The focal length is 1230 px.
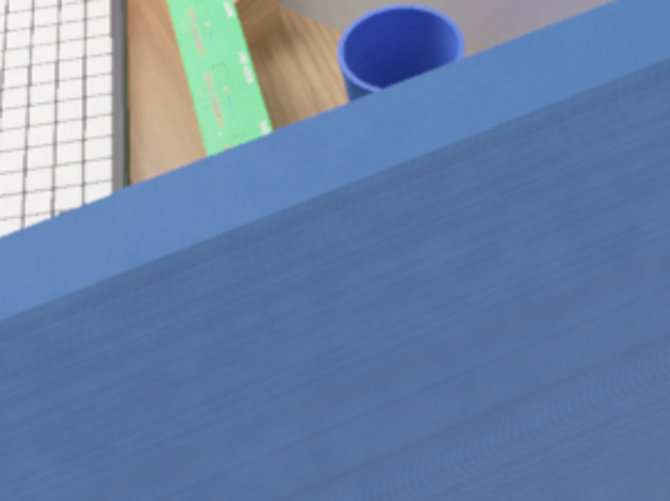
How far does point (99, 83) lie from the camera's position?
0.820 m

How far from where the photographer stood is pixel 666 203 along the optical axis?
296 millimetres

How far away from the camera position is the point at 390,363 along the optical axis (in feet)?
0.978

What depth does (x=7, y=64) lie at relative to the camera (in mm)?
839

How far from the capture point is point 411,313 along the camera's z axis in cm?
28.5
